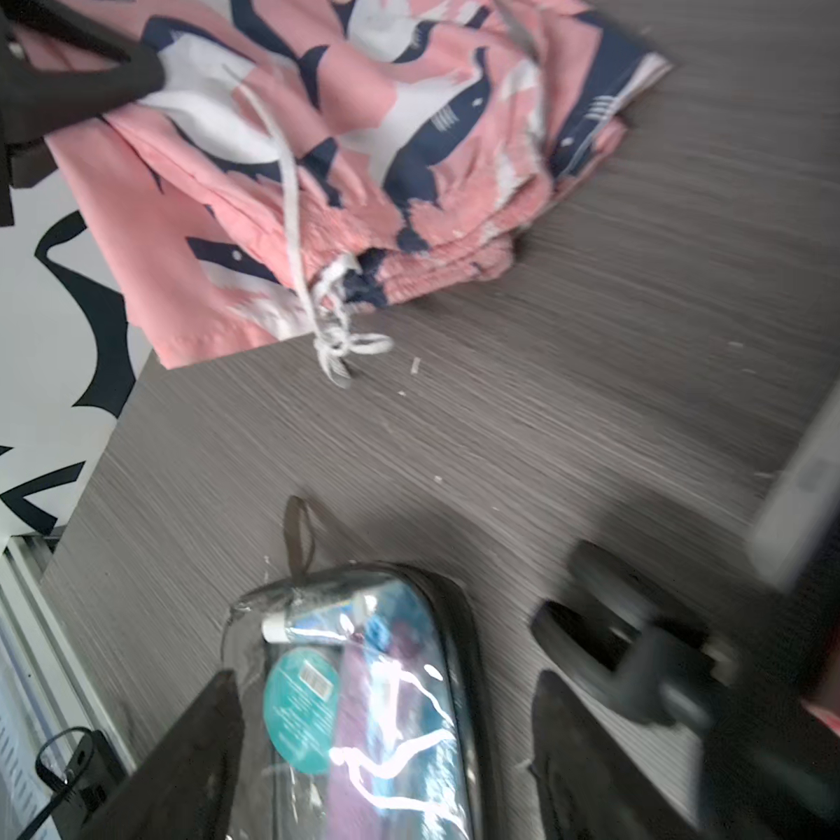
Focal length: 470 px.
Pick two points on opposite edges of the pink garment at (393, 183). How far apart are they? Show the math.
Actual size ~ 24.2 cm
Edges: (69, 183), (573, 183)
Size in pixels = 573 - 69 = 504 px
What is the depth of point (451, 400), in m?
0.280
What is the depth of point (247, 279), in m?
0.224
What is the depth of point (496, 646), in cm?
24.6
